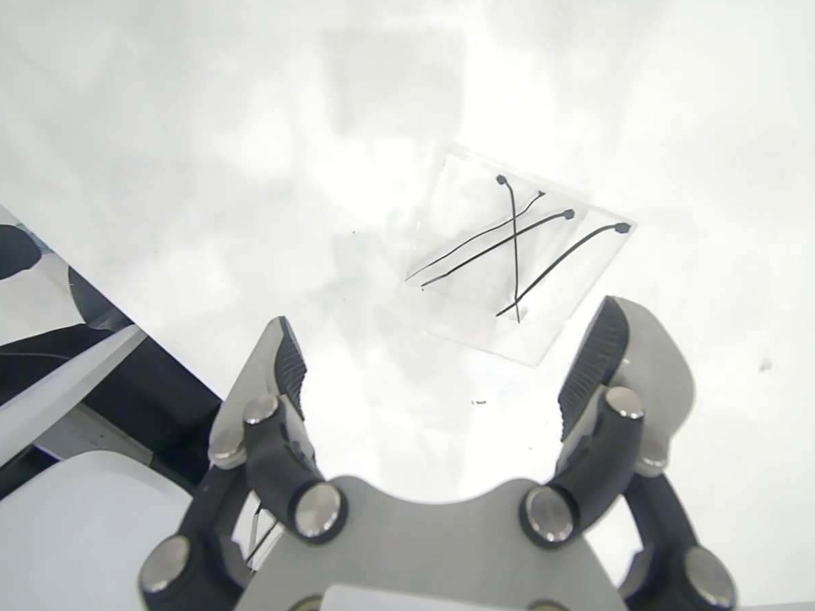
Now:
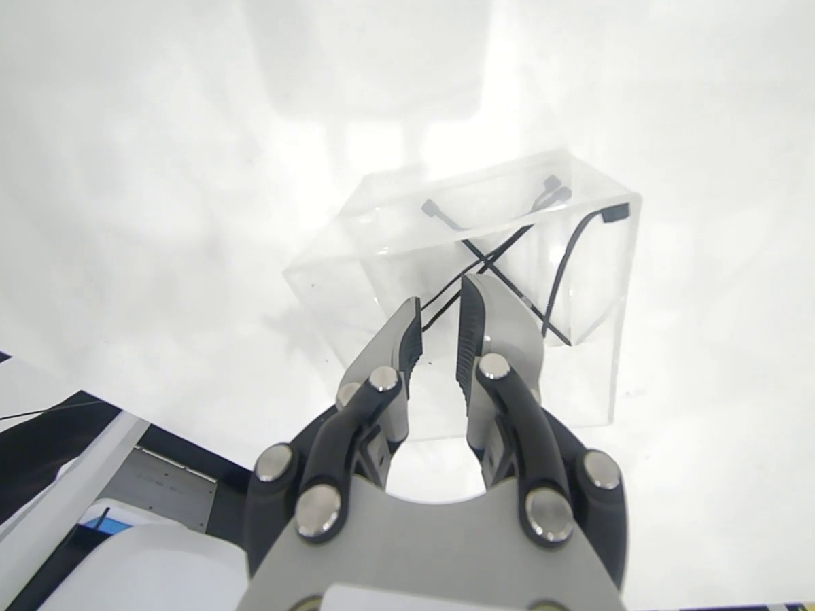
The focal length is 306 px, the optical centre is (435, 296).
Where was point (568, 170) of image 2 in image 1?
[549, 185]
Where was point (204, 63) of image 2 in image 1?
[335, 65]
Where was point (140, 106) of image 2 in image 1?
[278, 79]
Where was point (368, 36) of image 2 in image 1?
[444, 76]
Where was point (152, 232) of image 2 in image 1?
[244, 167]
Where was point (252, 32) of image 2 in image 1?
[374, 56]
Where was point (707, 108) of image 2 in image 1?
[631, 165]
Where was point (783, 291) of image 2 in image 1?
[672, 298]
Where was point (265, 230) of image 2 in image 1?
[332, 184]
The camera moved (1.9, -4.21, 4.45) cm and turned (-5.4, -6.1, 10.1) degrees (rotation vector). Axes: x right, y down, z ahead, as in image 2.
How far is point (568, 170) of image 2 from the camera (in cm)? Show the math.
In image 1: (549, 185)
Lens distortion: small
Corrected for the turn = (549, 185) rotated by (5.4, 6.1, -10.1) degrees = (567, 122)
Disparity in y = 122 − 170 = -48 px
Pixels from centre = 122 − 296 = -174 px
Depth = (focal length × move down − pixels from centre × move ahead) ÷ disparity = (306 × (-4.21) − (-174) × 4.45) ÷ (-48) = (-1288.26 − (-774.3)) ÷ (-48) = -513.96 ÷ (-48) = 10.7 cm
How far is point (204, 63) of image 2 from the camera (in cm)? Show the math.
In image 1: (335, 65)
Lens distortion: small
Corrected for the turn = (335, 65) rotated by (5.4, 6.1, -10.1) degrees = (321, 46)
Disparity in x = 321 − 204 = 117 px
Pixels from centre = 321 − 435 = -114 px
Depth = (focal length × move right − pixels from centre × move ahead) ÷ disparity = (306 × 1.9 − (-114) × 4.45) ÷ 117 = (581.4 − (-507.3)) ÷ 117 = 1088.7 ÷ 117 = 9.3 cm
